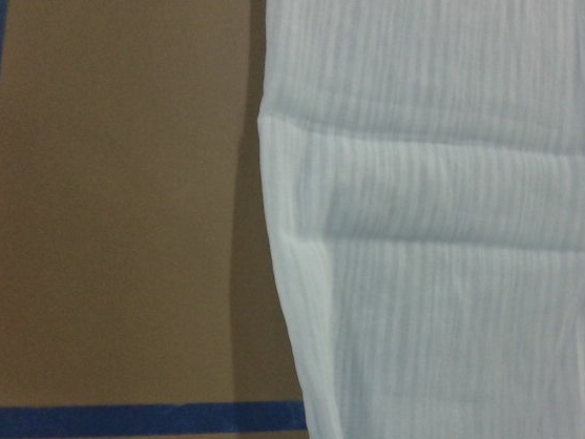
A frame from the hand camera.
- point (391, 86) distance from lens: 196 millimetres
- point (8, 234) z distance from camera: 163 millimetres
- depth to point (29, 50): 172 millimetres
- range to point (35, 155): 168 millimetres
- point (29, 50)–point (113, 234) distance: 70 millimetres
